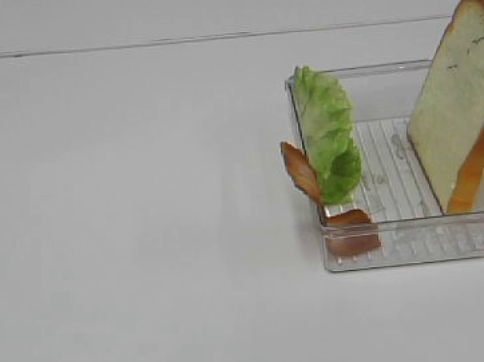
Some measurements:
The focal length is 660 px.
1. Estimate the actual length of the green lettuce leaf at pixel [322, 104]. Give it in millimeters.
103 mm.
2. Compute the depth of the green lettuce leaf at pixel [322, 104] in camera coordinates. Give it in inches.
19.8 in.
